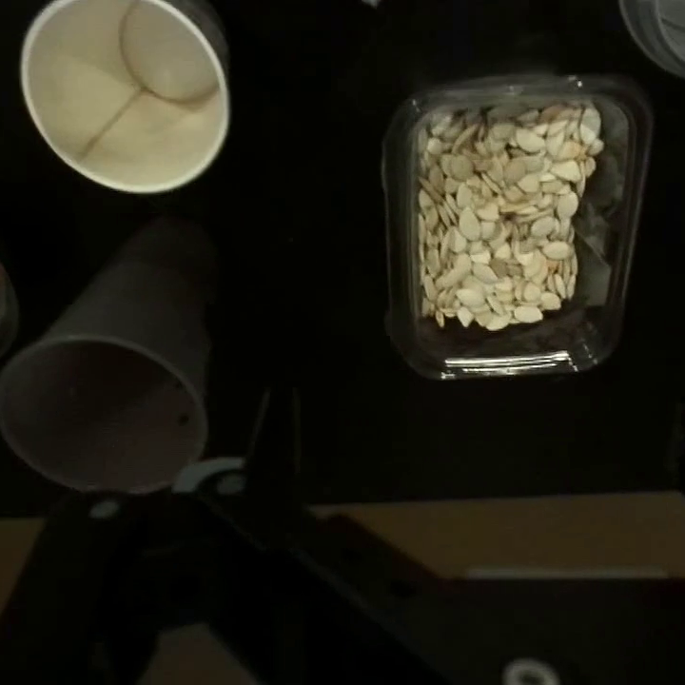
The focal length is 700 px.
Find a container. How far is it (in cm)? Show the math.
Pixel: (559, 345)
Edges: (514, 75), (524, 373)
Span in the image = √((524 − 514)² + (373 − 75)²) = 298 px
True span ≈ 18.3 cm
Distance = focal length × true span ÷ span in the image = 700 × 18.3 ÷ 298 = 43.0 cm
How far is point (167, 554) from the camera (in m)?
0.110
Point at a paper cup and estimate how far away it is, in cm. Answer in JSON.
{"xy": [124, 58], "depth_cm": 39.2}
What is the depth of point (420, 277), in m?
0.433
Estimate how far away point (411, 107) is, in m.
0.363
